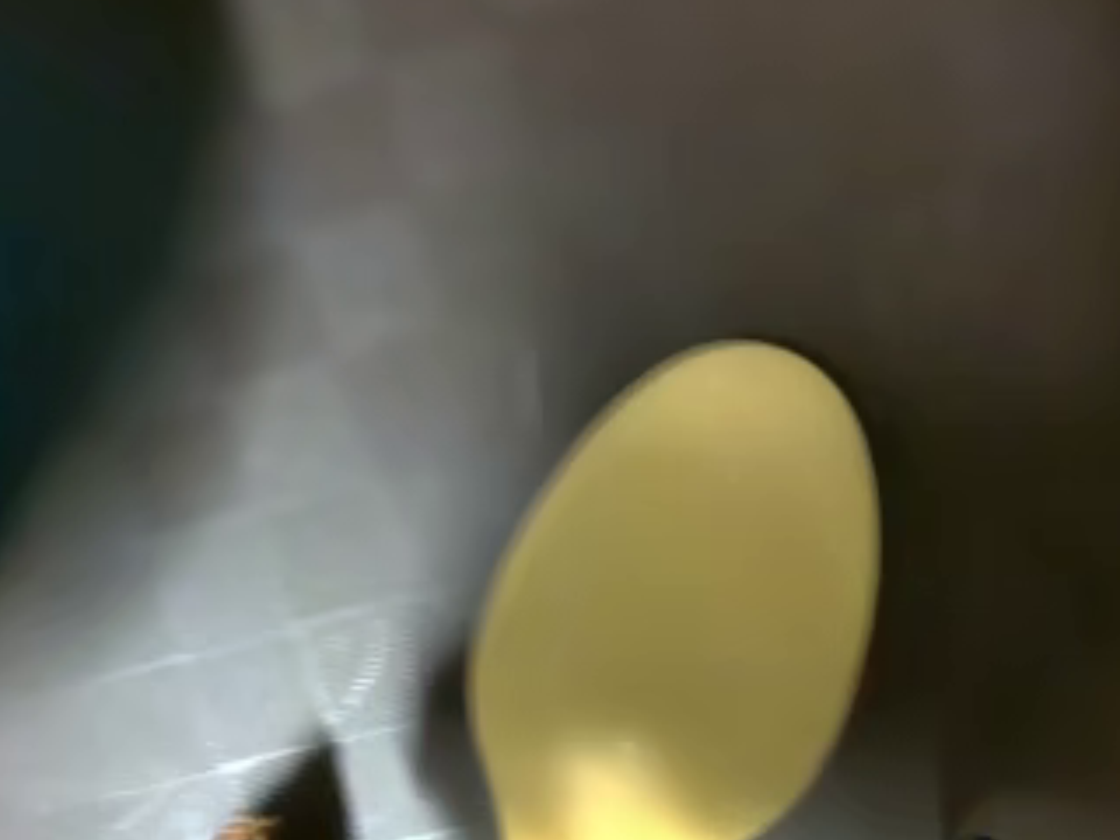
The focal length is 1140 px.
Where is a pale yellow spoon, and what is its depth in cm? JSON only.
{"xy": [673, 635], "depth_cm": 10.4}
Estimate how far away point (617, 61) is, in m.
0.107
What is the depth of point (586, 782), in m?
0.107
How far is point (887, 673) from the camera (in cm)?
11.2
